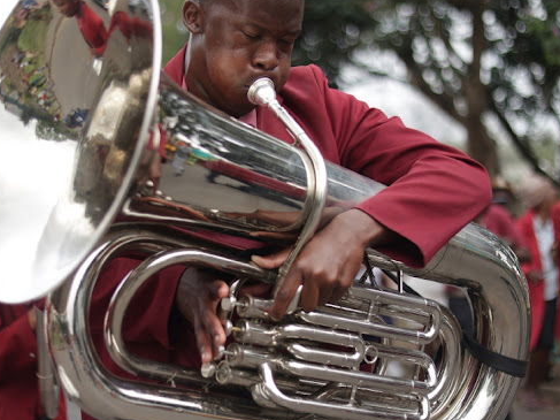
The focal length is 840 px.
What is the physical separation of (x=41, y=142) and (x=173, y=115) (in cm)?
45

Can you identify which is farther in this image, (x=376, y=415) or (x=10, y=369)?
(x=10, y=369)

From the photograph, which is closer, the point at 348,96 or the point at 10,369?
the point at 348,96

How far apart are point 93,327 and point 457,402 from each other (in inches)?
34.5

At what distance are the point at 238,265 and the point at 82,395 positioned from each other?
0.38m

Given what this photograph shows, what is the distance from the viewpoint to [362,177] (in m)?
1.81

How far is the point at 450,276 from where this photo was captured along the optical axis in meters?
1.92

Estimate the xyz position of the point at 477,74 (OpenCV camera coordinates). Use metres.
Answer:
(2.55, -1.76, 10.97)

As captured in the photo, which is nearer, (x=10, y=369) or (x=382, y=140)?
(x=382, y=140)

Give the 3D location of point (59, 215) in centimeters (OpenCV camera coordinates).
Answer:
(-45, 1, 169)

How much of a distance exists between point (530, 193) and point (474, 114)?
3751mm

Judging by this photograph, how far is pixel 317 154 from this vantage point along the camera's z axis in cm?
164

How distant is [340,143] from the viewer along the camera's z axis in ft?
6.59

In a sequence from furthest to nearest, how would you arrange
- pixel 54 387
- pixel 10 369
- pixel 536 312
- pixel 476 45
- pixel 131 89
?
pixel 476 45 → pixel 536 312 → pixel 10 369 → pixel 54 387 → pixel 131 89

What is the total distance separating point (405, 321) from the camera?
1.89 meters

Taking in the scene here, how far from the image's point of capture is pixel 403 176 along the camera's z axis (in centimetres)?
187

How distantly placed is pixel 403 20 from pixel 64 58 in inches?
457

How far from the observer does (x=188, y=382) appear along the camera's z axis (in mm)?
1725

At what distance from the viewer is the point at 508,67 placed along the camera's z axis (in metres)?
12.1

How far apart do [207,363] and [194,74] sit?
2.05 feet

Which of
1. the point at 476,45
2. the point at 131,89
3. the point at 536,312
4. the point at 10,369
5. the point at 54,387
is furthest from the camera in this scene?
the point at 476,45

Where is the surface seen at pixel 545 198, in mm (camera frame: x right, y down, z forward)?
(2414, -106, 7772)

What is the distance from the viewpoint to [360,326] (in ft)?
5.68
